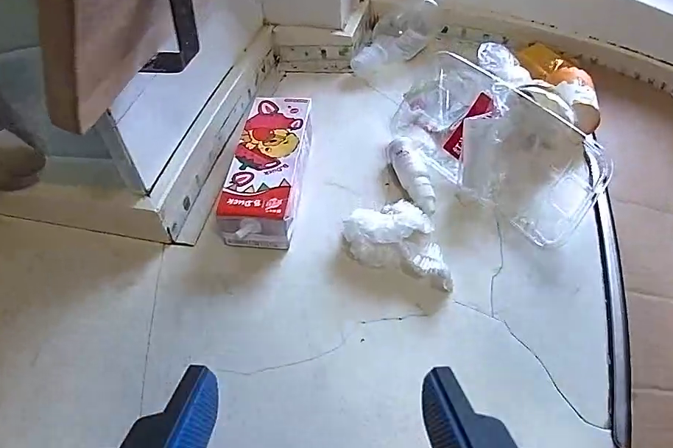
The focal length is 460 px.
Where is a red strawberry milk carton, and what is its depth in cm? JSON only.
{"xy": [258, 196], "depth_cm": 32.4}
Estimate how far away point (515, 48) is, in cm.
49.6
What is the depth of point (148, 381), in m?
0.292
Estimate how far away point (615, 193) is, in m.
0.358
